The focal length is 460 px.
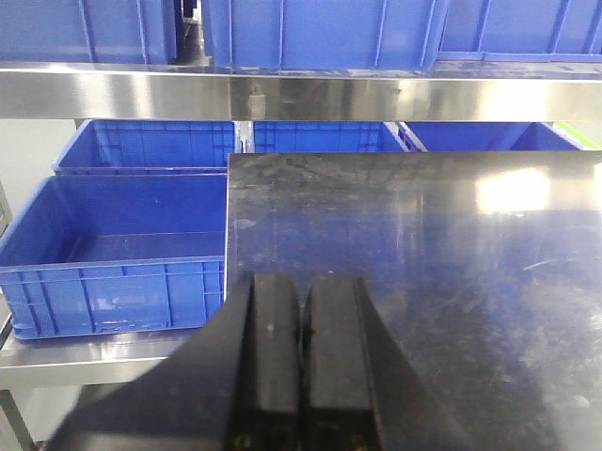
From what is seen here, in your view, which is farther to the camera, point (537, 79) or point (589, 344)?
point (537, 79)

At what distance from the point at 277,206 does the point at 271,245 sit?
0.07 metres

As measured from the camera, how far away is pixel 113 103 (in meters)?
0.56

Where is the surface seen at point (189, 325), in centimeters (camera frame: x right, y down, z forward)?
(-17.8, 21.3, 82.2)

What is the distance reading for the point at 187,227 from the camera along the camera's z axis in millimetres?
1063

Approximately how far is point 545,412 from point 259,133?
1.20 metres

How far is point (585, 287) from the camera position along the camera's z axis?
16.33 inches

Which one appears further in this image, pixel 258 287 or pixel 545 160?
pixel 545 160

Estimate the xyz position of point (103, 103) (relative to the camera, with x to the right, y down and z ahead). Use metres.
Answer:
(-0.223, -0.120, 0.560)

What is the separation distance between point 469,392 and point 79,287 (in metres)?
0.63

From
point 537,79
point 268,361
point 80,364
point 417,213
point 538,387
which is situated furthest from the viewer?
point 80,364

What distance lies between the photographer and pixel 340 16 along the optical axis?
23.00 inches

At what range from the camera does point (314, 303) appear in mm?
102

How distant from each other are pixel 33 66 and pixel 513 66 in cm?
64.0

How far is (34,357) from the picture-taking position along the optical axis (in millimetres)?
760

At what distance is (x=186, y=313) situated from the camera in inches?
31.90

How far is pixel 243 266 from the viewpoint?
40.9cm

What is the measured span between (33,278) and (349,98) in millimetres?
550

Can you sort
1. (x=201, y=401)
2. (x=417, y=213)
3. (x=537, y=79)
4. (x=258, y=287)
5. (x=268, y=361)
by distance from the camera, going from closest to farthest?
1. (x=201, y=401)
2. (x=268, y=361)
3. (x=258, y=287)
4. (x=417, y=213)
5. (x=537, y=79)

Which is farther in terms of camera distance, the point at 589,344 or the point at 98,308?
the point at 98,308

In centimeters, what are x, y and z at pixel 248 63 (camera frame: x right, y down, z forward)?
(-5.4, -18.1, 59.9)

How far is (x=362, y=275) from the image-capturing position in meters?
0.41

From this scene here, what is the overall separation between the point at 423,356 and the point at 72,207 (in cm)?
87.7
